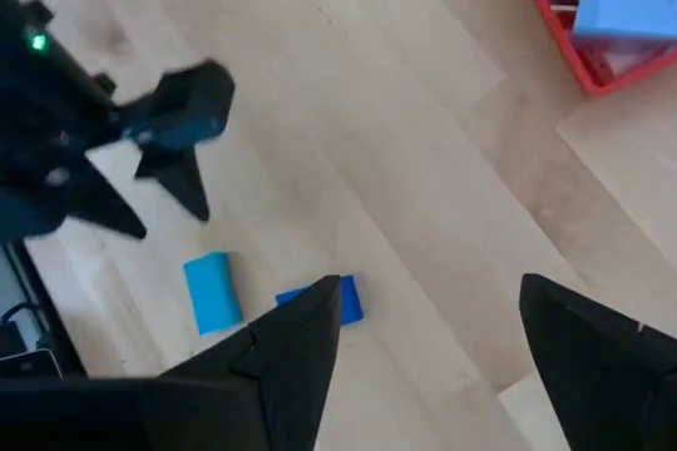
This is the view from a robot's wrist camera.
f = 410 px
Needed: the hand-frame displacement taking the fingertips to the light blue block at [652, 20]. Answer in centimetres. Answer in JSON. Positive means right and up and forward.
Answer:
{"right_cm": 11.9, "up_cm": 8.1, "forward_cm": 13.5}
